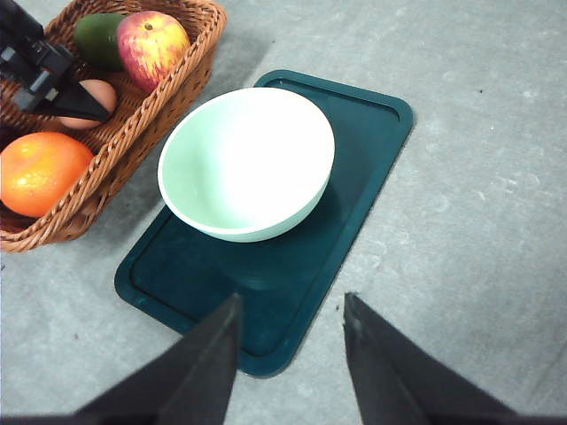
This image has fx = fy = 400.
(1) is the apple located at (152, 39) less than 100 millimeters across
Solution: Yes
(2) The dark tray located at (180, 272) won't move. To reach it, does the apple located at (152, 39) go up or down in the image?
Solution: down
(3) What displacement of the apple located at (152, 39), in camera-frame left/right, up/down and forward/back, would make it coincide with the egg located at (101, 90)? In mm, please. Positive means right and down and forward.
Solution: [-61, 37, 30]
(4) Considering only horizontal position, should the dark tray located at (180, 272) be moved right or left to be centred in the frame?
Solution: right
